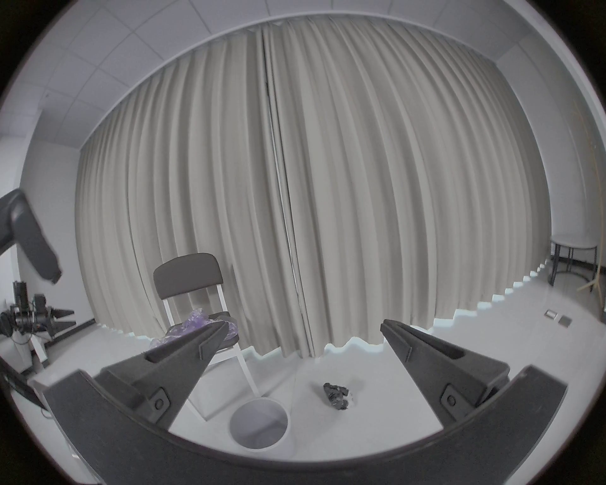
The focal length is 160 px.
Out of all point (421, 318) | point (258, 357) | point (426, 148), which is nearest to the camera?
point (426, 148)

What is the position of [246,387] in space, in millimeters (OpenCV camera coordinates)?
(-328, 848, 737)

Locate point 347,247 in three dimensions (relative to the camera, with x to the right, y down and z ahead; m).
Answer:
(0.258, 0.024, 0.920)

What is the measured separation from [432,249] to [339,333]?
77.9cm

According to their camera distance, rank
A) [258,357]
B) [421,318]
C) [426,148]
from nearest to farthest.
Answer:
[426,148] < [421,318] < [258,357]

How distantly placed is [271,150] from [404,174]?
79.1 centimetres

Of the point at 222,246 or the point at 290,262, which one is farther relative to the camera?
the point at 222,246

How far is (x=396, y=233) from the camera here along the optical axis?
2.748 ft

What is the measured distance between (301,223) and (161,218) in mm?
1060

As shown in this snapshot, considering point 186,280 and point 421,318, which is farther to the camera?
point 421,318

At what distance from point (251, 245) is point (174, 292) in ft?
1.77

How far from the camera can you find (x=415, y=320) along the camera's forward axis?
925 millimetres

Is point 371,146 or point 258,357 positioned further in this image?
point 258,357

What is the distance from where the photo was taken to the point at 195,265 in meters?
0.84

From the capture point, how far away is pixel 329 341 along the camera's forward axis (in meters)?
1.01

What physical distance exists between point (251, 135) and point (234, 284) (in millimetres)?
977

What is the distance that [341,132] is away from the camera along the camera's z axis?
82.4cm

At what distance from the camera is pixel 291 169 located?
840mm

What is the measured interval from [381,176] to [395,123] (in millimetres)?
384

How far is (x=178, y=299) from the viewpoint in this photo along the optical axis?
1024mm

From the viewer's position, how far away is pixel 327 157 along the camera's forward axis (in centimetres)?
85.8

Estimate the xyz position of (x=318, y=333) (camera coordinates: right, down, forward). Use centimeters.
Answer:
(9.7, 54.9, 91.8)

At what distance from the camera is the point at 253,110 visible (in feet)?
2.85
